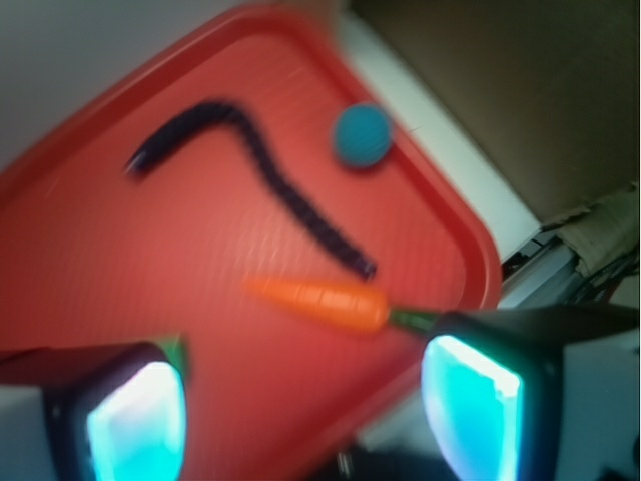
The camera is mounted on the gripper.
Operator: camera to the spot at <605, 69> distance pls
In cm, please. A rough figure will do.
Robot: 14 centimetres
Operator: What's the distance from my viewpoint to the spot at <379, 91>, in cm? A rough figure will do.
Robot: 26 centimetres
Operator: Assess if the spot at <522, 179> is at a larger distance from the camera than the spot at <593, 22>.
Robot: yes
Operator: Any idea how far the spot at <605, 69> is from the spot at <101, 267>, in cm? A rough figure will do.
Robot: 32 centimetres
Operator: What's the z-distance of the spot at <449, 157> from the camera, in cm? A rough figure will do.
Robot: 24 centimetres
